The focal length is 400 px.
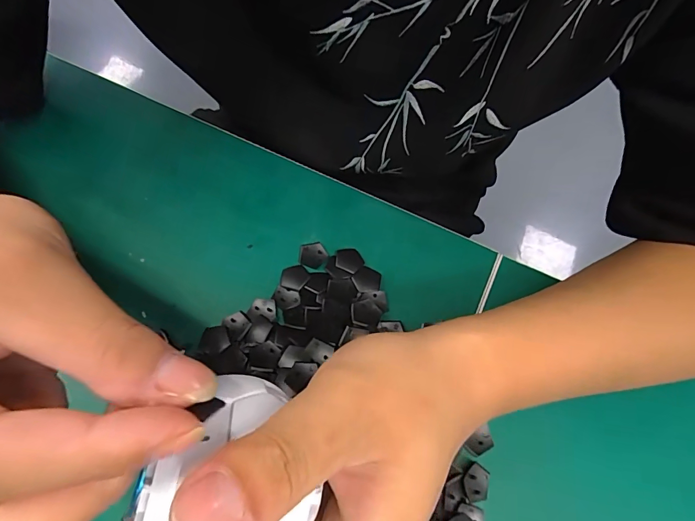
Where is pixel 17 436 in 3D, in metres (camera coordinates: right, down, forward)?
(-0.071, 0.038, 0.086)

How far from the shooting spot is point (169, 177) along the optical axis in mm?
292

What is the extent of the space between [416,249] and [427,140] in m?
0.074

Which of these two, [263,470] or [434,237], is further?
[434,237]

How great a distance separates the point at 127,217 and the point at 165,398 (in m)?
0.211

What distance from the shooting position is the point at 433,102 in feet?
0.812

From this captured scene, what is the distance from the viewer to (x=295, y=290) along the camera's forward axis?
260mm

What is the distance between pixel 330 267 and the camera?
10.47 inches

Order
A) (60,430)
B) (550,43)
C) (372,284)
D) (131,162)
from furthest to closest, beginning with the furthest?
(131,162)
(372,284)
(550,43)
(60,430)

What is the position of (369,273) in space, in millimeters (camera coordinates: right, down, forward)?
(15, 9, 269)

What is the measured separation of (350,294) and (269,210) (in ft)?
0.285

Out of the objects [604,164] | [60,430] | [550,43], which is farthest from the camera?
[604,164]

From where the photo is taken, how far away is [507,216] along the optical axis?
1.325m

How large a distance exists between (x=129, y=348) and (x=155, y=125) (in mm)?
255

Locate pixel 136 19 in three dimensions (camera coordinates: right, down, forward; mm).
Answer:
(-127, -146, 241)

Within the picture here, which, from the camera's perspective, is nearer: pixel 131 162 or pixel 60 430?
pixel 60 430

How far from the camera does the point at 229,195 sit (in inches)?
11.27

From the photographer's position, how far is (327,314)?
0.244 m

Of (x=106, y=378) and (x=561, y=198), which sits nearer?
(x=106, y=378)

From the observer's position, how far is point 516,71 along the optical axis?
0.206 metres

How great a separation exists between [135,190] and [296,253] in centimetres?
12.8

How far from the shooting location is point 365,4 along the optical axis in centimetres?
21.6

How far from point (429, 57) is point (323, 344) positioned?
180mm
